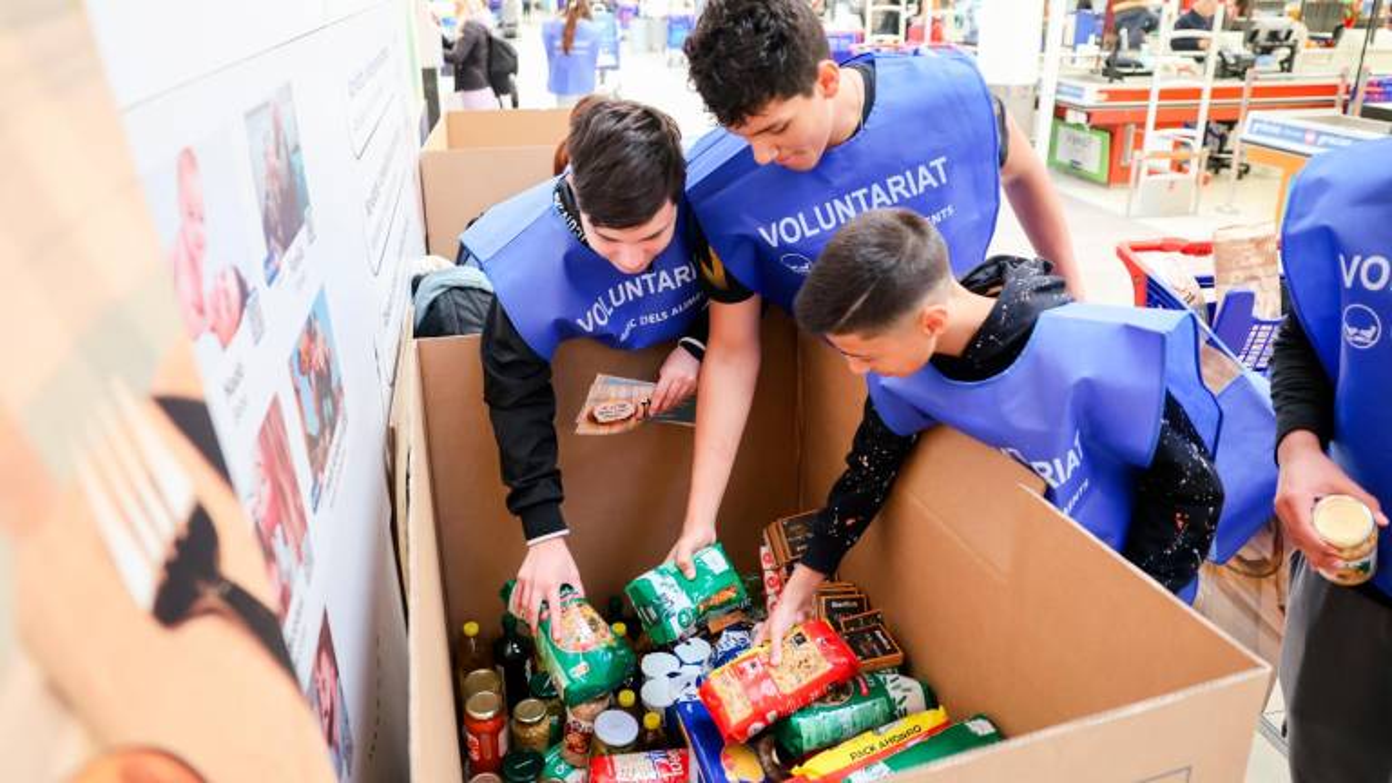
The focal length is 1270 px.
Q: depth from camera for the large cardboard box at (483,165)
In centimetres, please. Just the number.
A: 332.1
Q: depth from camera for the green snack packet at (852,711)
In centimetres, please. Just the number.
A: 161.6
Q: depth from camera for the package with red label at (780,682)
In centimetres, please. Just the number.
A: 160.2
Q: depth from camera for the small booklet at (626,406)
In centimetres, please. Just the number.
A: 192.9
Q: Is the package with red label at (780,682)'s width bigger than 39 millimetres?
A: Yep
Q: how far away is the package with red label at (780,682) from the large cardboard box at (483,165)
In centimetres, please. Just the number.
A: 207.6
